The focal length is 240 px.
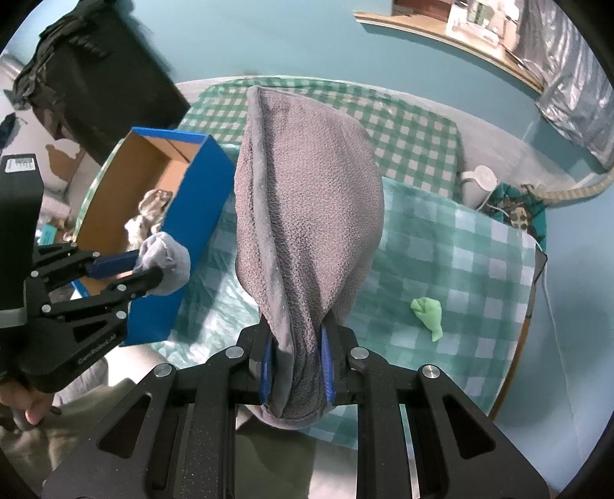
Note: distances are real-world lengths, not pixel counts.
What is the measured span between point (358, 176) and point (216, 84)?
1144 mm

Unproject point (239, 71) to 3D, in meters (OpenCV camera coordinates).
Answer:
(-0.256, -0.789, 0.816)

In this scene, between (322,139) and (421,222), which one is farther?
(421,222)

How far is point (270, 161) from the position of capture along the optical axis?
0.392 ft

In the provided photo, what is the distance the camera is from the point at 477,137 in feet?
2.18

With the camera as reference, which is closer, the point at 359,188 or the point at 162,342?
the point at 359,188

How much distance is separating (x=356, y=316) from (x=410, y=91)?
0.82 m

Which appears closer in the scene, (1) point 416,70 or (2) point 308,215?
(2) point 308,215

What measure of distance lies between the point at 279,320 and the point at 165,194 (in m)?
0.39

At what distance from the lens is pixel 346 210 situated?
0.12 meters

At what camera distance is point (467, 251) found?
0.28 metres

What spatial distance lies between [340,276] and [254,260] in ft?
0.13

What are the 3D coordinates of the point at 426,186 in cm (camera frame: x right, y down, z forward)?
(40.3, -19.2, 63.7)

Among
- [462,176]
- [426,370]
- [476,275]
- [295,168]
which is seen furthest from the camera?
[462,176]

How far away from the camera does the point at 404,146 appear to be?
689 millimetres

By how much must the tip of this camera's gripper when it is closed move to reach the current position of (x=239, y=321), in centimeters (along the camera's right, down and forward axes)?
(-8.2, 6.7, 18.5)

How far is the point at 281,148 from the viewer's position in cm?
12.3

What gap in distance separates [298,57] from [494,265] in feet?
2.93

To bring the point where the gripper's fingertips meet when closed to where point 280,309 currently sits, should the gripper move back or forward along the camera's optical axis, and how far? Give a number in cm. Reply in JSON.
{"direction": "back", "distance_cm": 3.2}

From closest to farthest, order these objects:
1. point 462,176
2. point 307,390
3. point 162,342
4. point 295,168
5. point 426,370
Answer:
point 426,370 < point 307,390 < point 295,168 < point 162,342 < point 462,176

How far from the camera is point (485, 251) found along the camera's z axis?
26.9 centimetres

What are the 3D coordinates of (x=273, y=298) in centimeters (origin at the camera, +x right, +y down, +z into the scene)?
(-1.0, 2.1, 9.9)

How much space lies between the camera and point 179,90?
101.6 cm

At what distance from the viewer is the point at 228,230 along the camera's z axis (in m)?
0.35

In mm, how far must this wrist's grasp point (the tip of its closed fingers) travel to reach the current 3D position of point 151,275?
123

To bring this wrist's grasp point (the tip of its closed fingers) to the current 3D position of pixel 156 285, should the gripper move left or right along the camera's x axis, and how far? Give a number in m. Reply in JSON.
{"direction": "left", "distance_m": 0.118}

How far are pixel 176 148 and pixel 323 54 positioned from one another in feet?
2.17
